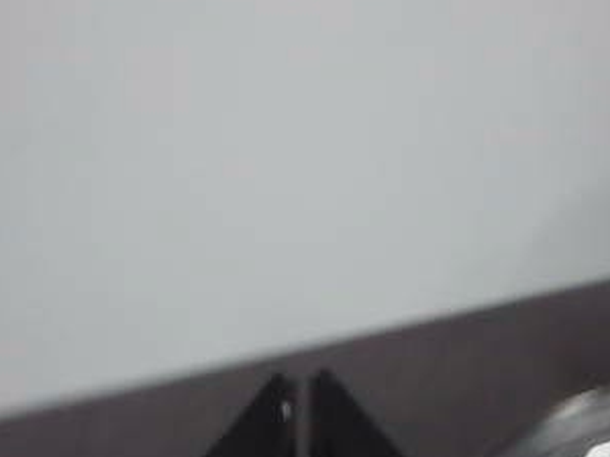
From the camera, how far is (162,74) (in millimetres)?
752

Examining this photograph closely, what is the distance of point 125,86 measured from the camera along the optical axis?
0.751 m

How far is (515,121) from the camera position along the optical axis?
0.795 m

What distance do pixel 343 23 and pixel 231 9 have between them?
93 millimetres

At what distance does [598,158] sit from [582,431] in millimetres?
465

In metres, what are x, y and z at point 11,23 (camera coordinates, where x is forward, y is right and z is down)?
(0.731, -0.233, -0.163)

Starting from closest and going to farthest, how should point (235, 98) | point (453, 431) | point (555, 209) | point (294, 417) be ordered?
point (294, 417) < point (453, 431) < point (235, 98) < point (555, 209)

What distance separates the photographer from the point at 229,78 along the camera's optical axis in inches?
29.86

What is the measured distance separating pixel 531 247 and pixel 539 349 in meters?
0.105

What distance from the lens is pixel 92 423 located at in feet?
2.584

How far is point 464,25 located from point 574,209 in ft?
0.638

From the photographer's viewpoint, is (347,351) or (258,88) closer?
(258,88)

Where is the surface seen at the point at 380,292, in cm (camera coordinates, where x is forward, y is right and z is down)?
(82.2, 6.7, 5.7)

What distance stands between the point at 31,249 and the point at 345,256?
265mm

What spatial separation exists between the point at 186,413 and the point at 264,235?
0.523 feet

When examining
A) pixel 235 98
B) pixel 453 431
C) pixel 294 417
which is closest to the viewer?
pixel 294 417

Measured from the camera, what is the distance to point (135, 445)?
74.4 cm

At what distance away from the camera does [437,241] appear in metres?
0.815

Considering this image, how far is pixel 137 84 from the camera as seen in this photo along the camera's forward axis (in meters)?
0.752

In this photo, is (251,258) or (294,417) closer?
(294,417)

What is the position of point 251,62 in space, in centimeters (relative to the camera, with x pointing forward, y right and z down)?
(75.8, -4.4, -13.7)

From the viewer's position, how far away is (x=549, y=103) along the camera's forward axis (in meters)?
0.794

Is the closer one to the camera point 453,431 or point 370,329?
point 453,431
